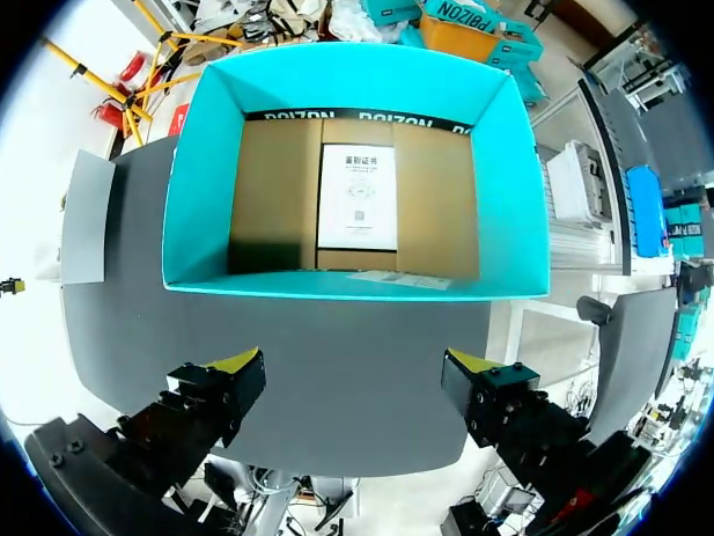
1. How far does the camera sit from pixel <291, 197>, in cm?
It's 34.6 centimeters away.
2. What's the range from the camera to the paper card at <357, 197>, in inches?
Approximately 13.8 inches.
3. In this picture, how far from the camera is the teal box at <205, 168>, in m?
It's 0.250 meters away.
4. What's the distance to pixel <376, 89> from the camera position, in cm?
The camera is 27.3 centimeters from pixel <376, 89>.
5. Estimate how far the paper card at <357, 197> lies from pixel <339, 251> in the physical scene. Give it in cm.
Roughly 8.4 centimeters in a straight line.
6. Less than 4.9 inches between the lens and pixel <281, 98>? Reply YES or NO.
NO.
